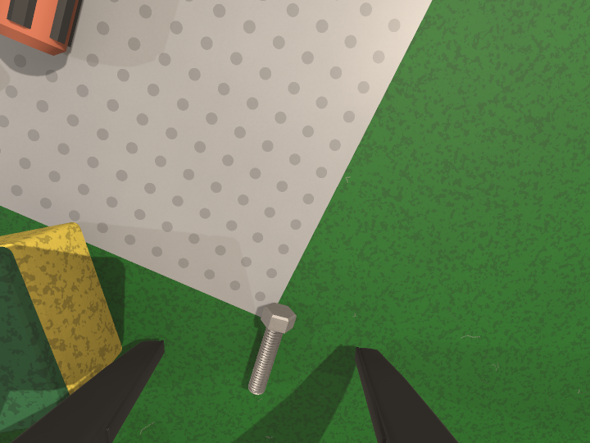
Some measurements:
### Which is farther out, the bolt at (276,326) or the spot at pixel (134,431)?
The spot at pixel (134,431).

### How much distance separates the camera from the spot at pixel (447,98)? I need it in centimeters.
~12.9 centimeters.

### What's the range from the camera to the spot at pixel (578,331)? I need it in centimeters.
~15.2 centimeters.

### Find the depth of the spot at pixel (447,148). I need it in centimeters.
~13.3 centimeters.

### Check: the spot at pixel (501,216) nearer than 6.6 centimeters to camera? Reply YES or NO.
NO.

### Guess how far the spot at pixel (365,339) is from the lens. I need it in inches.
~6.0 inches.

